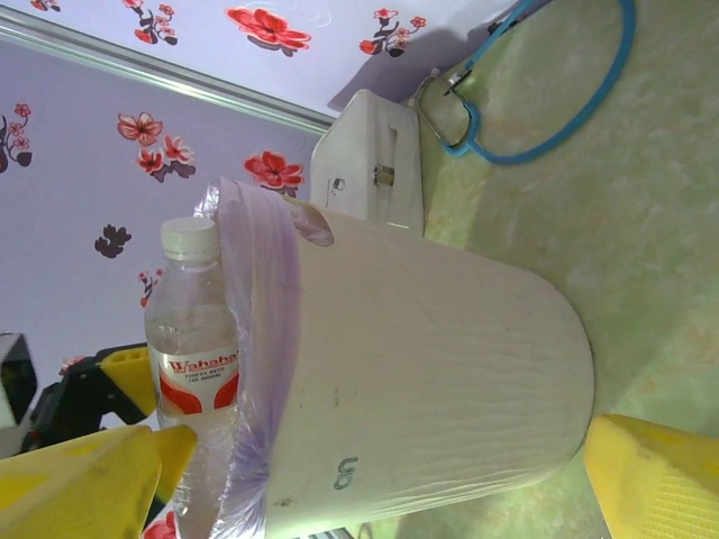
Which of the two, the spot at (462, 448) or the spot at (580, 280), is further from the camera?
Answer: spot at (580, 280)
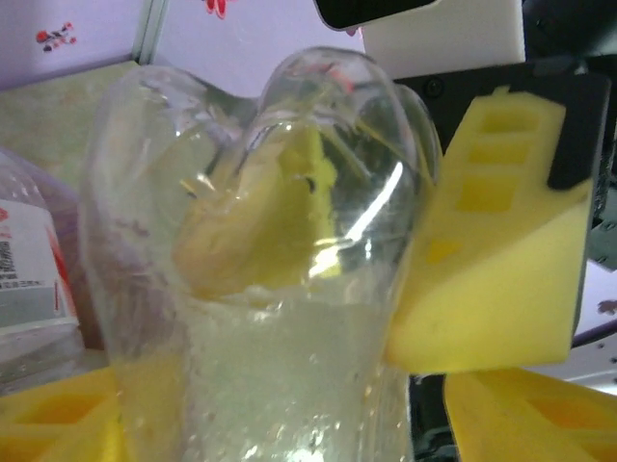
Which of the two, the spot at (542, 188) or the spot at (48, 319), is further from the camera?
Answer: spot at (48, 319)
